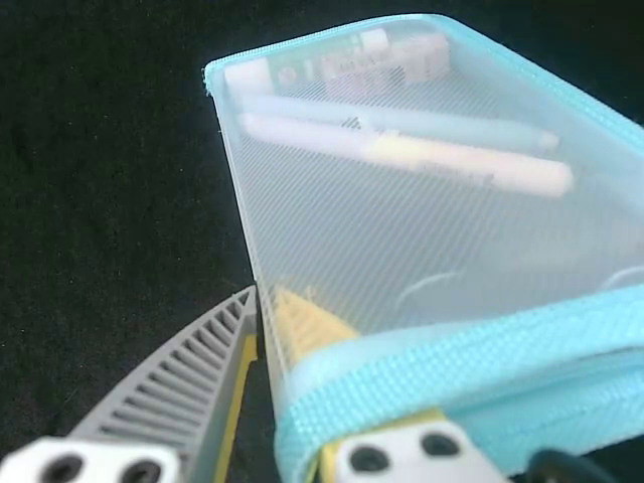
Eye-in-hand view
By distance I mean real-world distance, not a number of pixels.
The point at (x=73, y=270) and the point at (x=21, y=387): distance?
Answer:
6.8 cm or so.
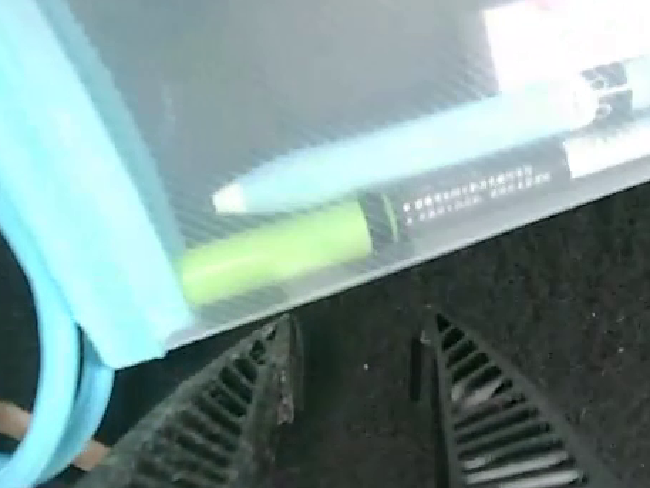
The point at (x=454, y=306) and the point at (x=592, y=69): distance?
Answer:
6.3 cm or so.
